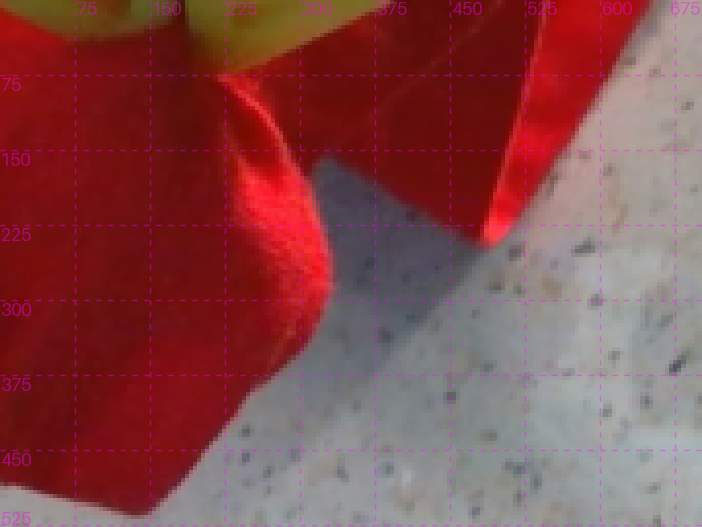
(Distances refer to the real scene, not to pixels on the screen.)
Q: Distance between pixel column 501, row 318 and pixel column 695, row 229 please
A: 33 mm
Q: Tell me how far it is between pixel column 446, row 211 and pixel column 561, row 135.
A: 22 mm
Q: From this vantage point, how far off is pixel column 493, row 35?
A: 176 mm
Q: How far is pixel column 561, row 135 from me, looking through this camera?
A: 178 mm
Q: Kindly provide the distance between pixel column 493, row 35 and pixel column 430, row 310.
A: 47 mm
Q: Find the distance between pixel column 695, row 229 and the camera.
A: 171 mm
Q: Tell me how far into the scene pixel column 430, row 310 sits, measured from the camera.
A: 184 mm
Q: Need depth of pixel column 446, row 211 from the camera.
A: 182 mm
